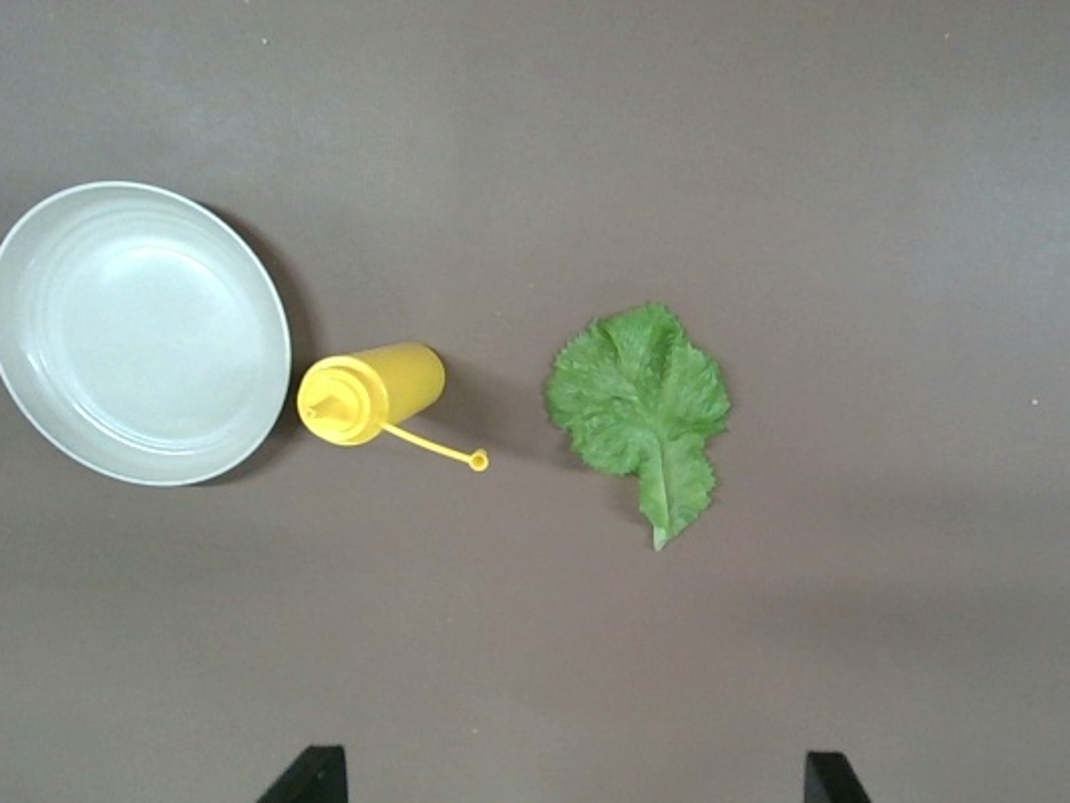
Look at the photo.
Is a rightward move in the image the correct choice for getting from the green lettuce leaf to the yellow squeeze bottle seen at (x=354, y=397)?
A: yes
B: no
B
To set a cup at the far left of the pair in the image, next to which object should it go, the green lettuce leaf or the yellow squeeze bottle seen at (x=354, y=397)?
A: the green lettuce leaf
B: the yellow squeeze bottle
B
